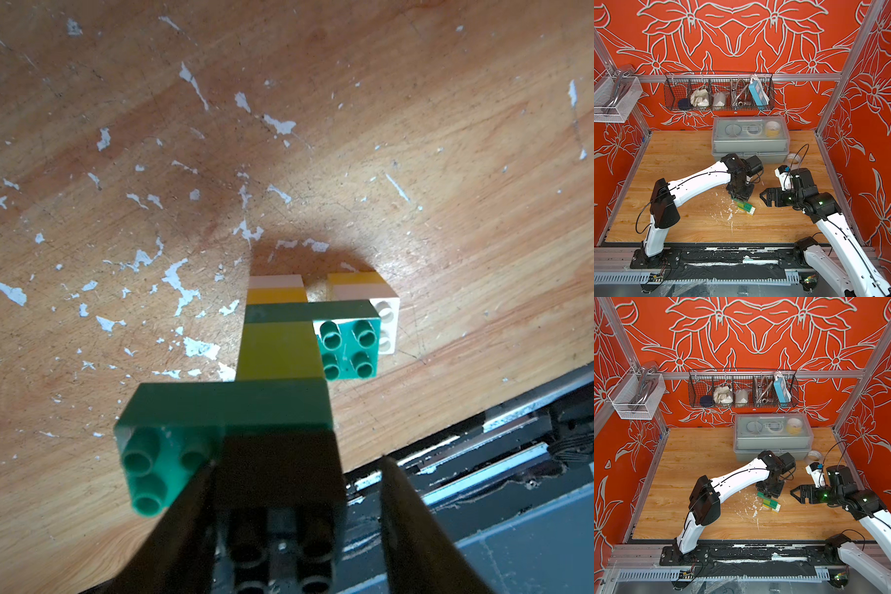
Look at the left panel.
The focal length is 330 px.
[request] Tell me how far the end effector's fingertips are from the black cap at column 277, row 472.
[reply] Approximately 0.018m.
